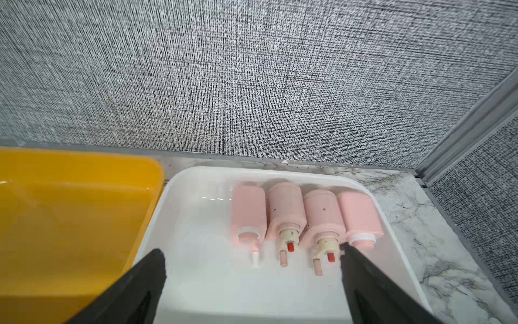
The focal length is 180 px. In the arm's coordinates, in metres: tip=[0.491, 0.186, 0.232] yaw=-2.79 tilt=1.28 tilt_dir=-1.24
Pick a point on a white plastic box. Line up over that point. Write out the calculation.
White plastic box: pixel (214, 288)
Where the gripper would land: (240, 322)
Error right in the image: about -0.040 m
Error up in the image: about 0.035 m
Image right, in the arm's axes = (cos(yaw), sin(yaw)) = (cos(-2.79), sin(-2.79)) = (-0.939, -0.344)
Image up, in the arm's axes = (-sin(yaw), cos(yaw)) = (0.344, -0.939)
Move = error right * image right + error up * image up = -0.040 * (-0.939, -0.344) + 0.035 * (0.344, -0.939) = (0.050, -0.019) m
New position = tip + move = (0.491, 0.186) + (0.050, -0.019) = (0.541, 0.167) m
Distance to move = sqrt(0.050^2 + (-0.019)^2) = 0.053 m
Lined up before the move (within 0.02 m)? 0.053 >= 0.02, so no
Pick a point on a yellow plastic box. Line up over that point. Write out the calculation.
Yellow plastic box: pixel (78, 200)
Where the gripper would land: (240, 322)
Error right in the image: about -0.311 m
Error up in the image: about 0.156 m
Image right, in the arm's axes = (cos(yaw), sin(yaw)) = (cos(-2.79), sin(-2.79)) = (-0.939, -0.344)
Image up, in the arm's axes = (-sin(yaw), cos(yaw)) = (0.344, -0.939)
Move = error right * image right + error up * image up = -0.311 * (-0.939, -0.344) + 0.156 * (0.344, -0.939) = (0.346, -0.040) m
New position = tip + move = (0.491, 0.186) + (0.346, -0.040) = (0.837, 0.146) m
Distance to move = sqrt(0.346^2 + (-0.040)^2) = 0.348 m
Lined up before the move (within 0.02 m)? 0.348 >= 0.02, so no
